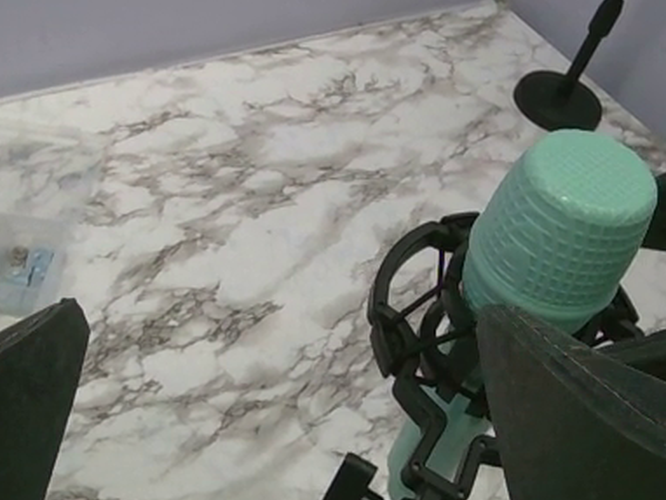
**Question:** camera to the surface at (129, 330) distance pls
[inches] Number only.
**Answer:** 21.2

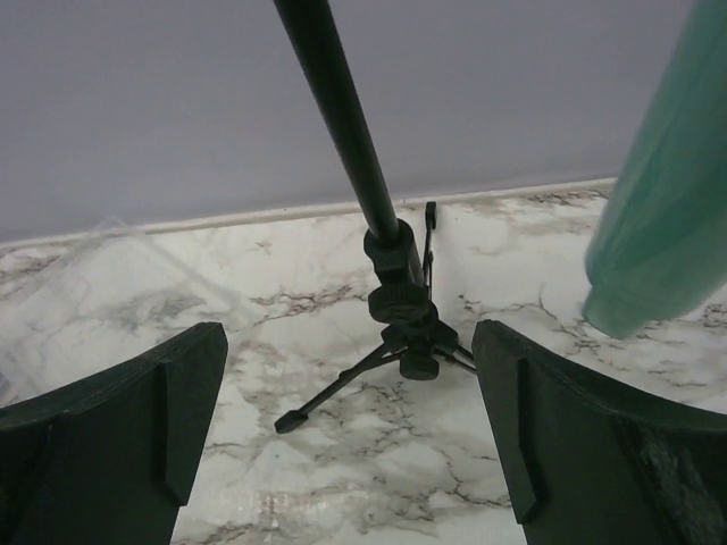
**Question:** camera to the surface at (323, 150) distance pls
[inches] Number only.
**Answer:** 12.7

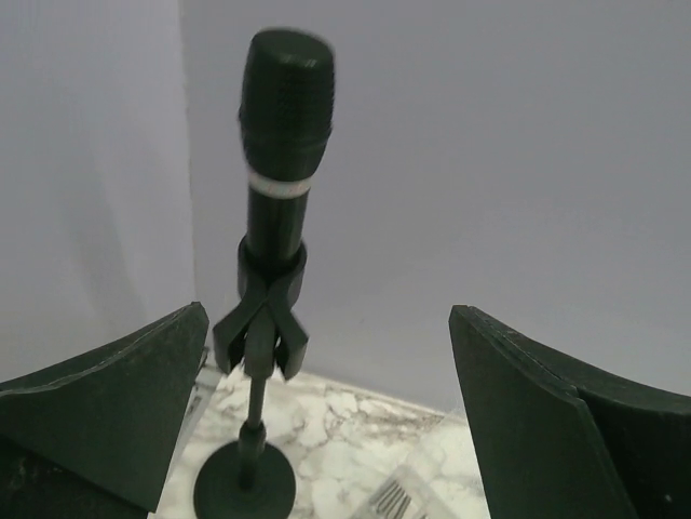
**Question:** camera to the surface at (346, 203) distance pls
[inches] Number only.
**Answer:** 16.6

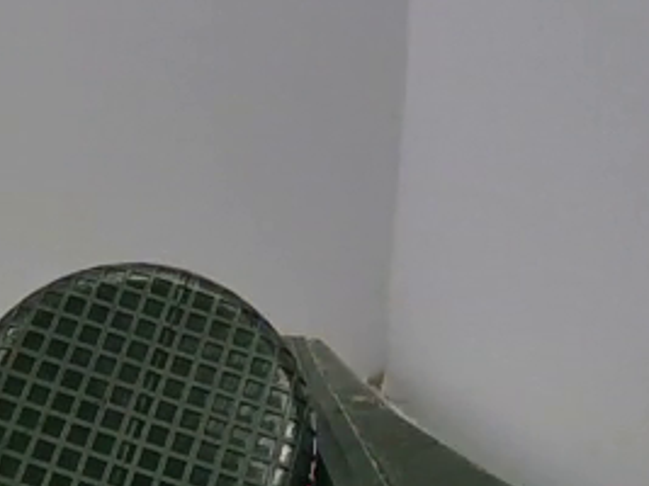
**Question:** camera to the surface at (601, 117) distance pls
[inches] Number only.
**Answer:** 29.4

